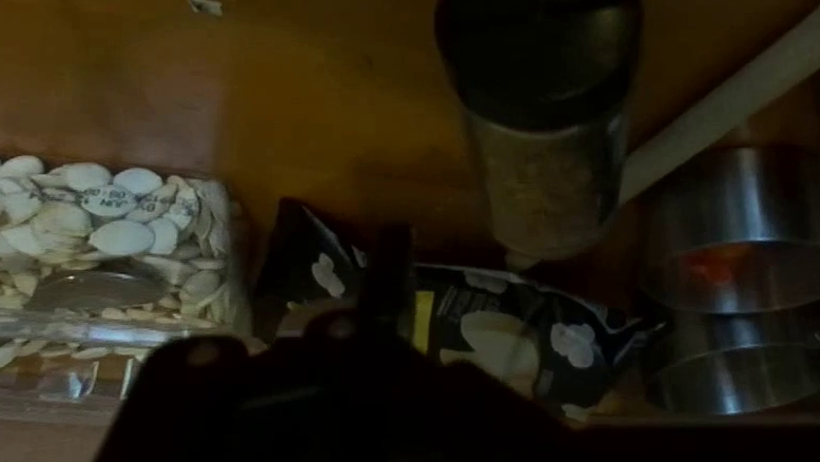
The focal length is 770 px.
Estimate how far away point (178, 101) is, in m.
0.241
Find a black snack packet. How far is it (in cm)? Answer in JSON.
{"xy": [548, 341], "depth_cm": 31.3}
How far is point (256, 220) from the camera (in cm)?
31.3
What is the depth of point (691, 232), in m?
0.246
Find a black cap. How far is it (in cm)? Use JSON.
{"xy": [540, 0], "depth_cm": 16.3}
